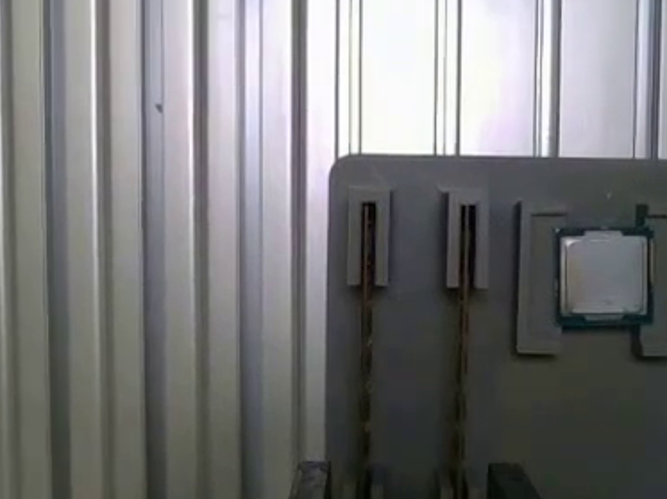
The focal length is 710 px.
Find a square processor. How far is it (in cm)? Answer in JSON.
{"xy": [603, 262], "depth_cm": 26.1}
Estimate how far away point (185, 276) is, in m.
0.284
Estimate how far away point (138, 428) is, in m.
0.288
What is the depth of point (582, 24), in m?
0.274
